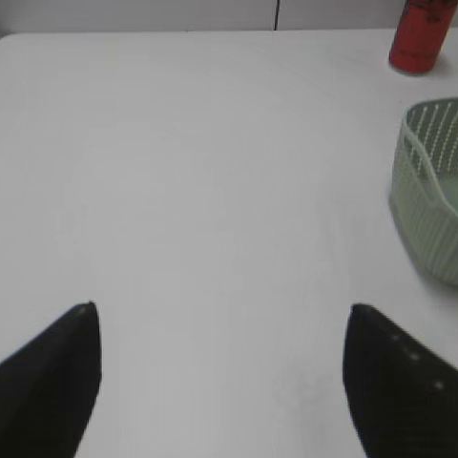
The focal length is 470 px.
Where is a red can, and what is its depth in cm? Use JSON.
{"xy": [426, 19], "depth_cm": 57.7}
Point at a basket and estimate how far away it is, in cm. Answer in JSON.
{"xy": [455, 153], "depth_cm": 48.5}
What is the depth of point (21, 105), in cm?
56.1
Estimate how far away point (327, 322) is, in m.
0.38
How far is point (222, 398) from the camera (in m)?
0.34
